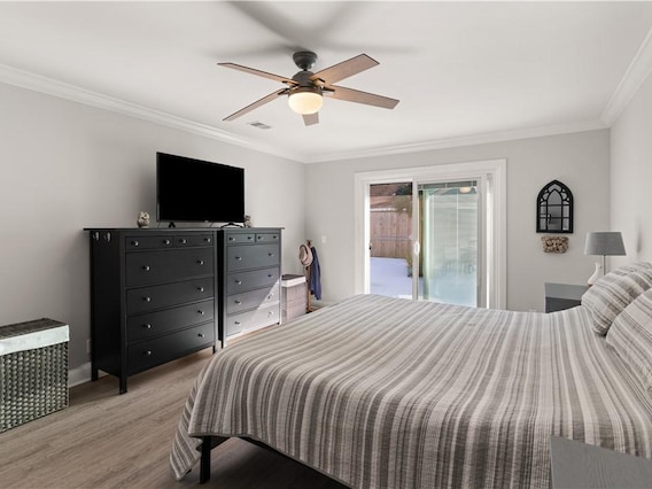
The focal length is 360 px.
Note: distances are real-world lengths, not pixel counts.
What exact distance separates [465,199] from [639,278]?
2.92 metres

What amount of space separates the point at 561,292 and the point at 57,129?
4590 mm

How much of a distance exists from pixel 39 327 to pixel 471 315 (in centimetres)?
315

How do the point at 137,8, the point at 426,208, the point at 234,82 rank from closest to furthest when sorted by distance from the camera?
1. the point at 137,8
2. the point at 234,82
3. the point at 426,208

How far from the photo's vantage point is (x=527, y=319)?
2.53 m

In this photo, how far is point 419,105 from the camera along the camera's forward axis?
3.34m

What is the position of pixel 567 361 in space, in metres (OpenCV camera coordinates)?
(1.10, 0.53, 1.68)

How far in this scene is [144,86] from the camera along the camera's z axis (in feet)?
9.40

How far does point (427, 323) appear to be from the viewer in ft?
7.96

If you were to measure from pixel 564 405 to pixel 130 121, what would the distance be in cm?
381

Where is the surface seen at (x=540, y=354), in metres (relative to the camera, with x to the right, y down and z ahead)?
(1.06, 0.55, 1.82)

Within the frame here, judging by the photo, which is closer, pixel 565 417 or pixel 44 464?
pixel 565 417

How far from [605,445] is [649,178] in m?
2.33

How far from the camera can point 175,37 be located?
213 cm

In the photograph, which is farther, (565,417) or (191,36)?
(191,36)

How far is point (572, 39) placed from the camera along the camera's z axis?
2.23 metres

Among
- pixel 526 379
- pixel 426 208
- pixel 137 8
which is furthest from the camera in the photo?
pixel 426 208

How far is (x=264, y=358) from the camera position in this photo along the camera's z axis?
1.70 meters

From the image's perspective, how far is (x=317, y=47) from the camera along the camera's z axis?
2275mm

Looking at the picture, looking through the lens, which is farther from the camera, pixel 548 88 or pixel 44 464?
pixel 548 88

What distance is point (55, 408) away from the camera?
2525mm

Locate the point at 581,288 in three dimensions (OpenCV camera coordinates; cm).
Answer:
(243, 42, 350)

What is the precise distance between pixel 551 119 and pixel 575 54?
1644mm
